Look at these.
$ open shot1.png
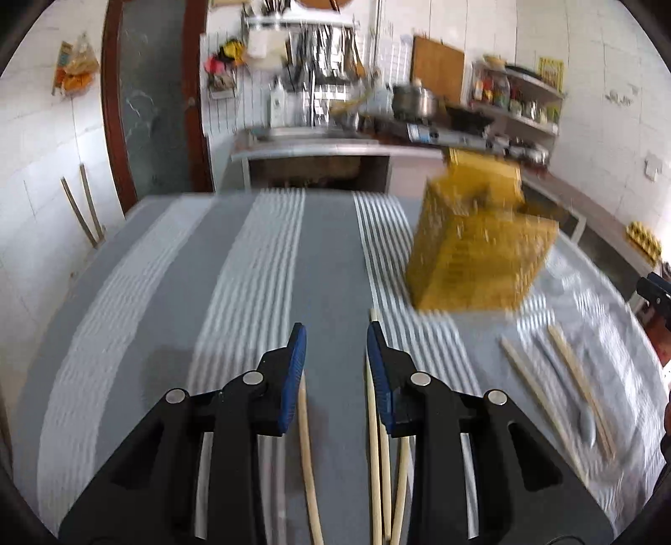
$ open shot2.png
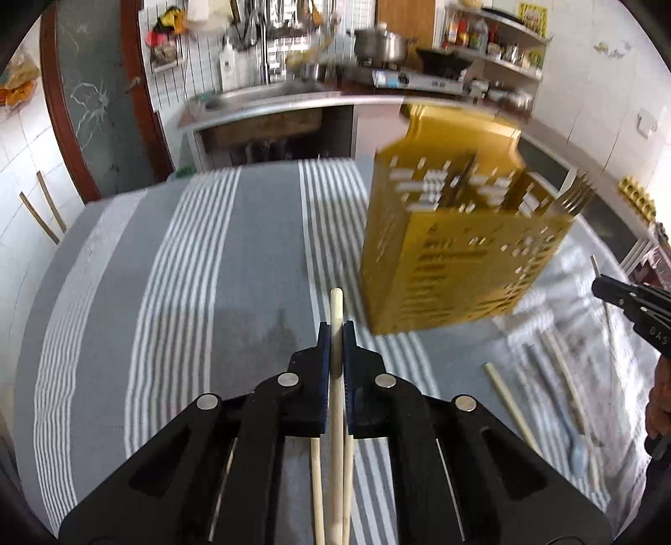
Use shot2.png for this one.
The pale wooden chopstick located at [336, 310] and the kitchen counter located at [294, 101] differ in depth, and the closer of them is the pale wooden chopstick.
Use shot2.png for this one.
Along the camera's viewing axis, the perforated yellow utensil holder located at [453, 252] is 14.1 cm out.
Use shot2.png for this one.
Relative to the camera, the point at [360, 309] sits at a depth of 23.0 cm.
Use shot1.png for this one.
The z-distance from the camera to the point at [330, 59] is 105.4 cm.
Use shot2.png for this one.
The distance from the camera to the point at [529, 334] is 20.9 cm.
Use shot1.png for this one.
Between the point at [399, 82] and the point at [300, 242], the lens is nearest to the point at [300, 242].
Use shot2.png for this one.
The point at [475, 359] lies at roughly 19.7 cm from the camera.
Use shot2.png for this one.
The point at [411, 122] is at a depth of 15.2 cm.
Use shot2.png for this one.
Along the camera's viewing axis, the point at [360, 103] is 81.0 cm out.
